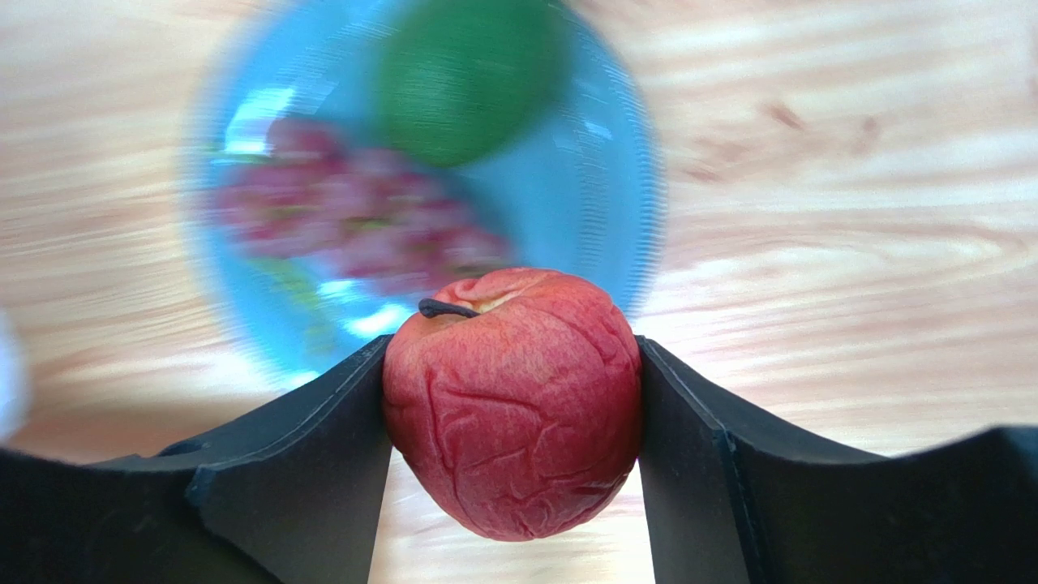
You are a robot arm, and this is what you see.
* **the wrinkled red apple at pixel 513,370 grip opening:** 5.8 cm
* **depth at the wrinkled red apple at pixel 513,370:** 10.8 cm
